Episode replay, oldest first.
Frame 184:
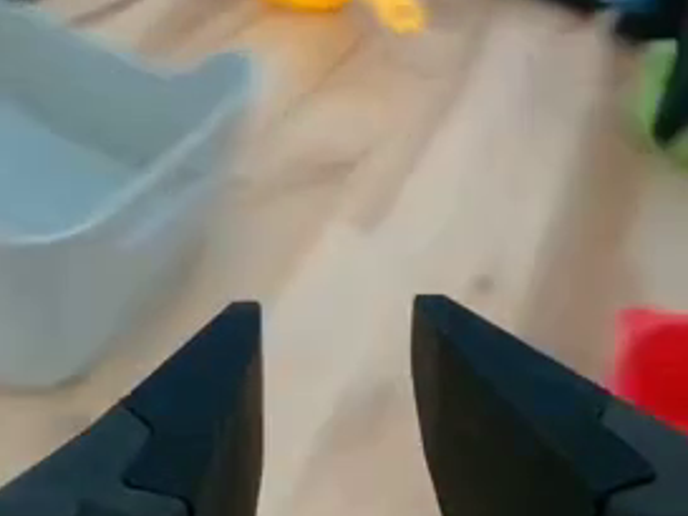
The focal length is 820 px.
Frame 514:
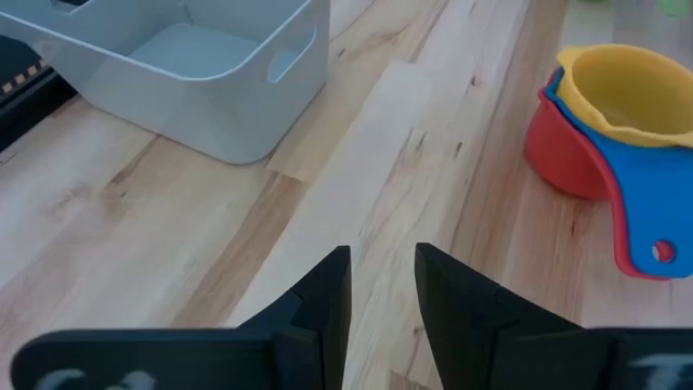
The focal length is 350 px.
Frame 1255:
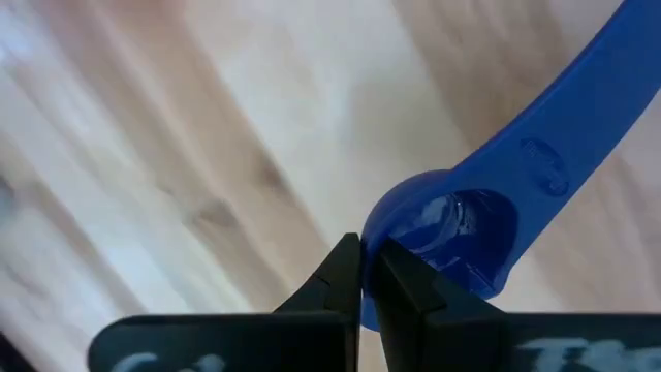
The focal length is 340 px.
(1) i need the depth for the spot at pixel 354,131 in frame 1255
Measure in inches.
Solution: 6.3
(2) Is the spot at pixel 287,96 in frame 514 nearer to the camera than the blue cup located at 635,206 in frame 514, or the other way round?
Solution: blue cup located at 635,206 in frame 514
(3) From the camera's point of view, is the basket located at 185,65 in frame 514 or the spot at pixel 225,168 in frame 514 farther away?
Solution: basket located at 185,65 in frame 514
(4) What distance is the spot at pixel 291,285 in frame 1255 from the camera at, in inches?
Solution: 8.1
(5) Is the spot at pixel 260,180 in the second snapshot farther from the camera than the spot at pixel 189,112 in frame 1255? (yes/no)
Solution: yes
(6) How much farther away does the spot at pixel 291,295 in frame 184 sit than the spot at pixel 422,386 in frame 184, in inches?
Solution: 9.2
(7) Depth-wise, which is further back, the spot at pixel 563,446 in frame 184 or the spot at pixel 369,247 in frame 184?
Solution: spot at pixel 369,247 in frame 184
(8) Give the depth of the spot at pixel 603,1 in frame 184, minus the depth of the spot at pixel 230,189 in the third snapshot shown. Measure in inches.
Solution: 15.9
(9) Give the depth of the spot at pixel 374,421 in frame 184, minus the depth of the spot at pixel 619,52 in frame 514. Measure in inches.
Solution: 3.9
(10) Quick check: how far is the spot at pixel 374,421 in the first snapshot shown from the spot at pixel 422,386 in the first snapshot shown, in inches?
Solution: 8.1
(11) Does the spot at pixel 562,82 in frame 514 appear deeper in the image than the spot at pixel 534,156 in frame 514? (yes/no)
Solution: no
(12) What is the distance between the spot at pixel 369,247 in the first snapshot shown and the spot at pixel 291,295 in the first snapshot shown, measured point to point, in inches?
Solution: 2.0
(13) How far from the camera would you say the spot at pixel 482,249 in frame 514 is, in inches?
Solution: 8.4
